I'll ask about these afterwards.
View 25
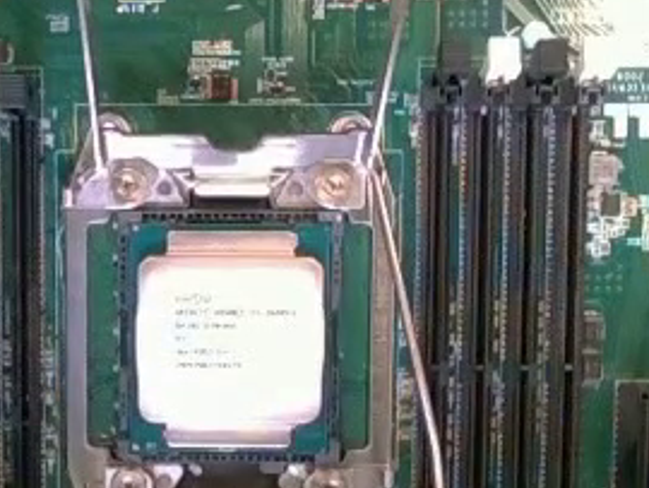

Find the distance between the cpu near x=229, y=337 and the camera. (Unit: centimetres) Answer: 21.4 centimetres
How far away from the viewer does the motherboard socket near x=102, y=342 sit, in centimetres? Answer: 21.6 centimetres
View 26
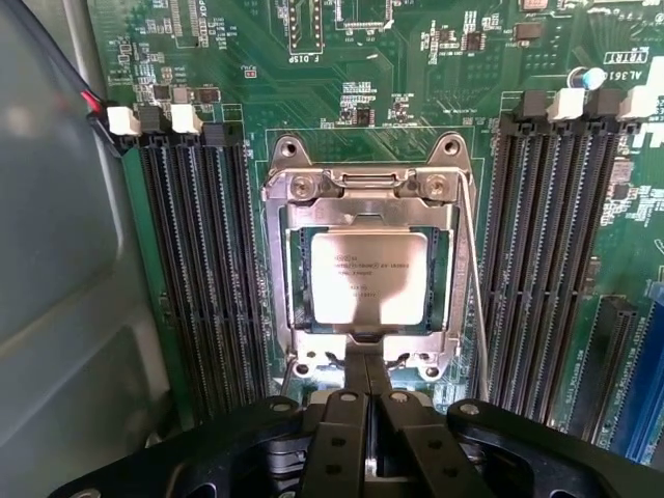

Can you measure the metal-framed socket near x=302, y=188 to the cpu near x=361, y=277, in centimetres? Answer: 3.9 centimetres
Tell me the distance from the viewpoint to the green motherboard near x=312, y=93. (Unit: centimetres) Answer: 13.6 centimetres
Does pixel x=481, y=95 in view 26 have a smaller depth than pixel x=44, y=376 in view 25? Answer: yes
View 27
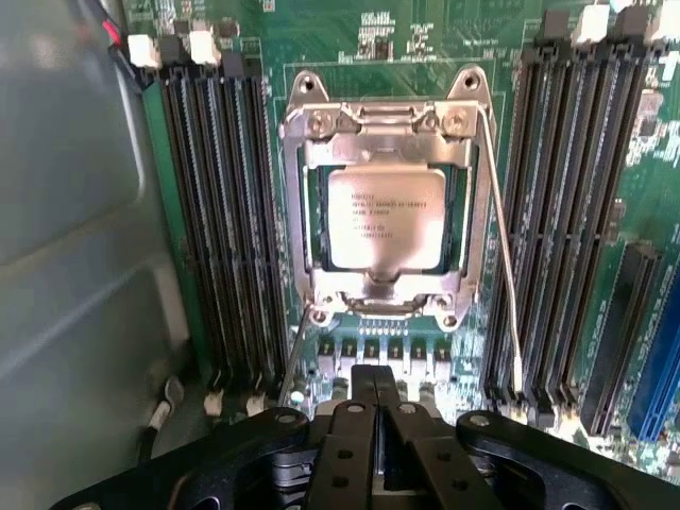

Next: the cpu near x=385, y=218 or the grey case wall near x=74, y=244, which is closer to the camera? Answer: the grey case wall
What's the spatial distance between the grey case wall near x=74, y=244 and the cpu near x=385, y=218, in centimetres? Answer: 10.3 centimetres
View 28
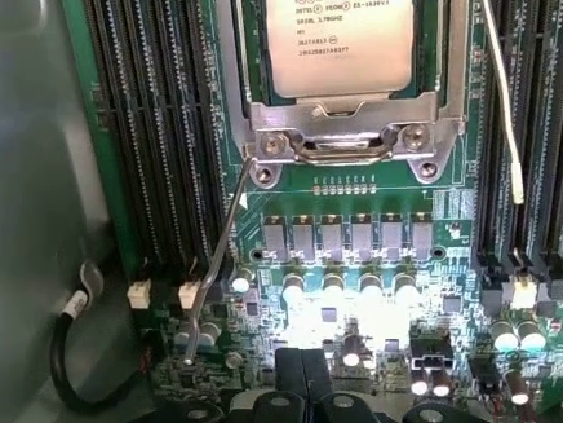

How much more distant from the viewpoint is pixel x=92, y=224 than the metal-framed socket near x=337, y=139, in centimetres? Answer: 2.6 centimetres
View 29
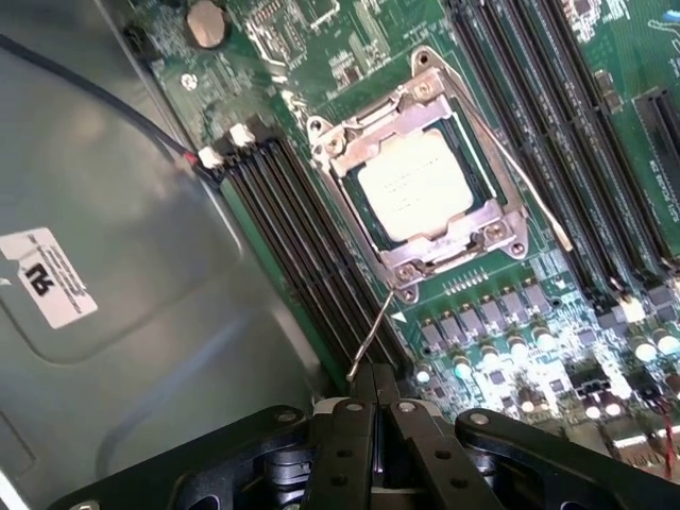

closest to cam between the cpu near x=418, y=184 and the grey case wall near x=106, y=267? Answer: the grey case wall
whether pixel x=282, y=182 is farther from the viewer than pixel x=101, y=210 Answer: yes
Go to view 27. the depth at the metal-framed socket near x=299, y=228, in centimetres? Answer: 16.7 centimetres
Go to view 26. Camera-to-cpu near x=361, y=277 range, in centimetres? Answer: 15.3 centimetres
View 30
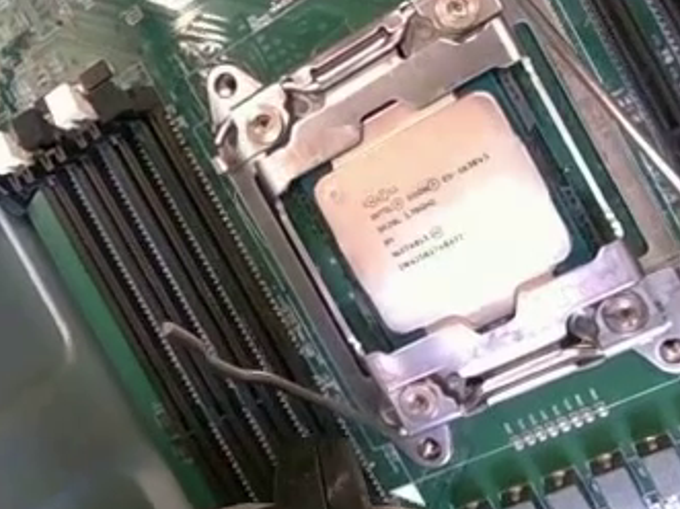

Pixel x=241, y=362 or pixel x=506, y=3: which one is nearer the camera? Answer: pixel x=506, y=3
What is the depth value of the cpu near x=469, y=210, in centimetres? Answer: 16.8 centimetres
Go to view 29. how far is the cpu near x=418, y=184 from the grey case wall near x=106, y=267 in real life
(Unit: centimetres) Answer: 12.9 centimetres
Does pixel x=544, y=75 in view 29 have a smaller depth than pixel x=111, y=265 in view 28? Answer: yes
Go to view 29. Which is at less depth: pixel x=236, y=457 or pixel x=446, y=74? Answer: pixel x=236, y=457
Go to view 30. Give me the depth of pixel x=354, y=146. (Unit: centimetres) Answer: 17.1 centimetres
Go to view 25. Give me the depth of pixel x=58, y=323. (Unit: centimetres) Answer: 21.5 centimetres
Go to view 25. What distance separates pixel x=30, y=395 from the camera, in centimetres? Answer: 21.5 centimetres
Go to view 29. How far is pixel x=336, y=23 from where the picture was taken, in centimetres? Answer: 18.5 centimetres
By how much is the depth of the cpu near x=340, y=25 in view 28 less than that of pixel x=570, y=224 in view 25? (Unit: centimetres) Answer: 7.6 centimetres
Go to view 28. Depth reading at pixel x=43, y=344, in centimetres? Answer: 16.4 centimetres
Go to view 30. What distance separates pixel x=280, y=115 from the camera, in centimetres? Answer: 17.3 centimetres
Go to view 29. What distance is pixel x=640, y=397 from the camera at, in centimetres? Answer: 18.3 centimetres
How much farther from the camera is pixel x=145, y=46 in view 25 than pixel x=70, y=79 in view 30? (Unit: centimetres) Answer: 2.9 centimetres
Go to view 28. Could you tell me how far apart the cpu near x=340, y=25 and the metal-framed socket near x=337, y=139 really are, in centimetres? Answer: 3.5 centimetres
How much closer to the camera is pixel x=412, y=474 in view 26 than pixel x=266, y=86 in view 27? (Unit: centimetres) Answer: 7.0 centimetres
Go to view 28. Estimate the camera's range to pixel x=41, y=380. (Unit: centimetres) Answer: 16.2 centimetres
